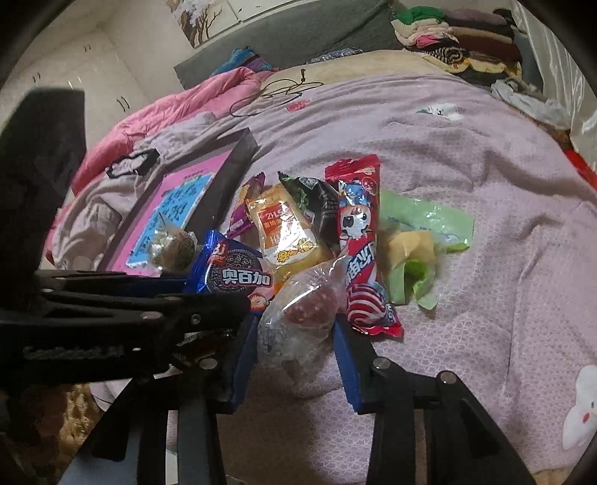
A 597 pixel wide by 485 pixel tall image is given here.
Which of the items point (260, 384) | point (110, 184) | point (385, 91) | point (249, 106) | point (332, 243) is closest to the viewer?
point (260, 384)

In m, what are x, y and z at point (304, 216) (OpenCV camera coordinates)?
(0.006, -0.032, 0.161)

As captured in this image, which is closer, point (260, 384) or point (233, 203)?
point (260, 384)

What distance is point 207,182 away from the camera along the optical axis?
315 millimetres

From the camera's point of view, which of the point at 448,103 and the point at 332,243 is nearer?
the point at 332,243

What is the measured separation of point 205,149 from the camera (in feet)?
1.221

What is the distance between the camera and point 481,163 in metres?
0.150

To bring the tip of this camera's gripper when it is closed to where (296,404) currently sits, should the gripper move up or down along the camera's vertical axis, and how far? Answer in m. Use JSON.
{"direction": "down", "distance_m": 0.046}

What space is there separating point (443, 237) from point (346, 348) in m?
0.108

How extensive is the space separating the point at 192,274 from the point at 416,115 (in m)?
0.303

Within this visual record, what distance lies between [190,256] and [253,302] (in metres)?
0.063

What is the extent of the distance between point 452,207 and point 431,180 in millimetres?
35

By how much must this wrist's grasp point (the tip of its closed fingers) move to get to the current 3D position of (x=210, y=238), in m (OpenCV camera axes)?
(-0.064, -0.053, 0.031)

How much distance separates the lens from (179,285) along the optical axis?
135mm

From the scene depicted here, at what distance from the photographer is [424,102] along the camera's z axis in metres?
0.256

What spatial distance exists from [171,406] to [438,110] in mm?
401

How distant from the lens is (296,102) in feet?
1.430

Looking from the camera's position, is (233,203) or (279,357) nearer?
(279,357)

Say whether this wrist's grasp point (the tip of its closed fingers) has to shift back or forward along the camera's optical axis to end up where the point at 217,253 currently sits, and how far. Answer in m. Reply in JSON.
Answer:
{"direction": "forward", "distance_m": 0.020}

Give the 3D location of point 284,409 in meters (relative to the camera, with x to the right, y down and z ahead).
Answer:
(-0.007, 0.087, 0.113)

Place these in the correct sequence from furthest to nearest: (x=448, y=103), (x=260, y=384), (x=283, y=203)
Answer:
(x=448, y=103) → (x=283, y=203) → (x=260, y=384)

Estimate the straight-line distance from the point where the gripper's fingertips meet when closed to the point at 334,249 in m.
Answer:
0.054

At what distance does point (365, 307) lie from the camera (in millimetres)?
111

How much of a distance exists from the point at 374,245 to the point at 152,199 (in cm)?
43.3

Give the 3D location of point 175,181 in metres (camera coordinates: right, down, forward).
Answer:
(-0.232, -0.154, 0.380)

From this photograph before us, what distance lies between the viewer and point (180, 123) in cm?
58.9

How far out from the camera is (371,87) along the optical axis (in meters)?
0.362
